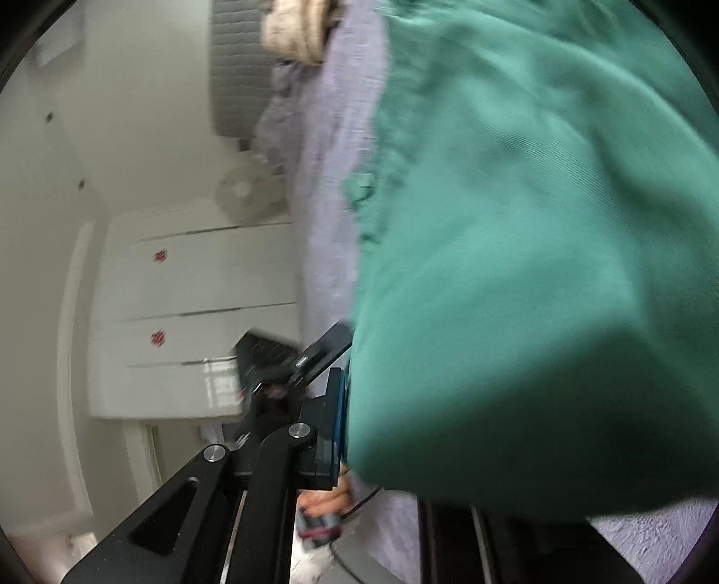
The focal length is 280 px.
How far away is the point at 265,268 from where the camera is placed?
2.104 meters

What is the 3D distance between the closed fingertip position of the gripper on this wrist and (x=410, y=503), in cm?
25.9

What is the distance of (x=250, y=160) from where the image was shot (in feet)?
6.106

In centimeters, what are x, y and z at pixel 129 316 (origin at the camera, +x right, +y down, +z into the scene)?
(-175.8, 8.0, 166.4)

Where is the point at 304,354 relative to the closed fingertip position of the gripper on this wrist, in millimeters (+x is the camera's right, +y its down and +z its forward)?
(-36, -1, 70)

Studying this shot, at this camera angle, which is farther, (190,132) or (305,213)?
(190,132)

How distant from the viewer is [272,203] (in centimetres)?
206.4

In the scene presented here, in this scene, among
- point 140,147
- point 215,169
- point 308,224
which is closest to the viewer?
point 308,224

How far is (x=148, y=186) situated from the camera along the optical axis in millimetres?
1725

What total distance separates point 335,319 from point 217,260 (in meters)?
1.866

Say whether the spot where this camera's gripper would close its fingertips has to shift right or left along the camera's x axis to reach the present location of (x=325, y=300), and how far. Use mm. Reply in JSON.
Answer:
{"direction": "left", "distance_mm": 59}

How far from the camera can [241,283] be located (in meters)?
2.013

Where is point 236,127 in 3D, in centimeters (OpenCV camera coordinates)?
(-75.9, -117.1, 142.0)

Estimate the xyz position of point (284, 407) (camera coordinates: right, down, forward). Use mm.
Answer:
(-58, 86, 220)

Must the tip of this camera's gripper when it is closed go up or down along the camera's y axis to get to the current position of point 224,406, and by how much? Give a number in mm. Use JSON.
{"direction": "down", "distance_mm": 666}

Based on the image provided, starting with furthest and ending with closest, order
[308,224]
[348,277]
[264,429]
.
[308,224], [348,277], [264,429]

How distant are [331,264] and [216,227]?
202.4 cm

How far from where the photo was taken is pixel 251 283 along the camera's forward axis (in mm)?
2036

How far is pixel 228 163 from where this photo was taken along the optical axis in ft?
6.027

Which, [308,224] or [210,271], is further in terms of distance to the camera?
[210,271]

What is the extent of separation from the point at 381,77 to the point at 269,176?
1.952 metres

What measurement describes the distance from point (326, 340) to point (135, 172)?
2453mm

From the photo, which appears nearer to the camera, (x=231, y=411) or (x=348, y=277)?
(x=348, y=277)

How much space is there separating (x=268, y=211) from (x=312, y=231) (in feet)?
5.438

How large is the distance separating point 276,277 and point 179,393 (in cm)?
116.0

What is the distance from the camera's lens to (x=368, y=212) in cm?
27.3

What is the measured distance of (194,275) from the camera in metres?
1.925
